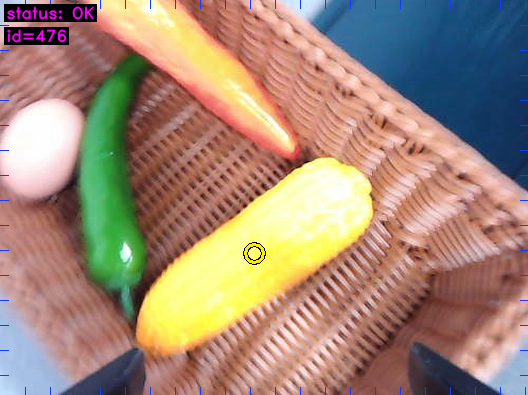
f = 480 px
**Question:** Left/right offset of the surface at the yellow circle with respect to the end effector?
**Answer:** left by 0.012 m

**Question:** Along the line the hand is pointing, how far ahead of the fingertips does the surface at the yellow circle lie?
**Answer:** roughly 0.106 m

